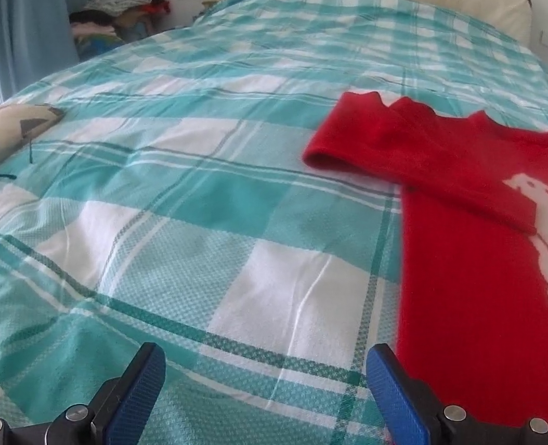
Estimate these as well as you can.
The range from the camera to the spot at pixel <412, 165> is 0.273 m.
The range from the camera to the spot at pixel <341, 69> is 0.545 m.
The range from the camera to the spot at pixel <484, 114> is 0.365 m.
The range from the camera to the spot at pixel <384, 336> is 0.156 m.
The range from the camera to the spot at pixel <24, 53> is 1.135 m.
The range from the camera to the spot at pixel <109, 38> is 1.592 m.
